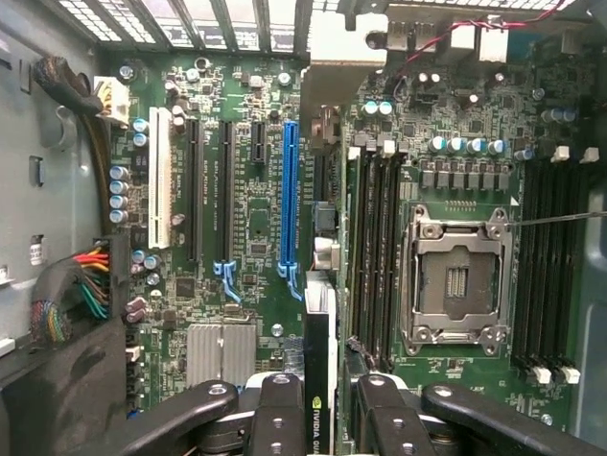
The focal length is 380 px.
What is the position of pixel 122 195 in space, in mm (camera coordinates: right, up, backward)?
(-115, 21, -240)

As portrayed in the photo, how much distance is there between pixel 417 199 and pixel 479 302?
0.084 m

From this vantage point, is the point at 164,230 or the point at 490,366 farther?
the point at 490,366

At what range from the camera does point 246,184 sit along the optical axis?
247 millimetres

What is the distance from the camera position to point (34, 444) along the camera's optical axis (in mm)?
148

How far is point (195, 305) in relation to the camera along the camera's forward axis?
24.9 cm

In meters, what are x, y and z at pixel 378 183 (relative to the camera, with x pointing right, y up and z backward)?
(0.049, 0.029, -0.247)

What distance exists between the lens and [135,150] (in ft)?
0.787

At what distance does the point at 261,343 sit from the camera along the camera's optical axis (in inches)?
9.96

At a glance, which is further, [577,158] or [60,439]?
[577,158]

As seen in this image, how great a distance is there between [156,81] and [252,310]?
161mm

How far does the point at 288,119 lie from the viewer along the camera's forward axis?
247 mm

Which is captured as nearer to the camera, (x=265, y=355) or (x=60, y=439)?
(x=60, y=439)

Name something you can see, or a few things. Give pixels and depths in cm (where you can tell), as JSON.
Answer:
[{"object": "gpu", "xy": [319, 328]}, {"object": "pale metal strip", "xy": [347, 55]}, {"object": "empty processor socket", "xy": [455, 280], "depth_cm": 25.6}]

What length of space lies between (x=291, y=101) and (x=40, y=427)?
0.699 feet

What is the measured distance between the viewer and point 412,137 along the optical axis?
250 millimetres

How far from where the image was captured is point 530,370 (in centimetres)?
24.9

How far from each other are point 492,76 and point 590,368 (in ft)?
0.686
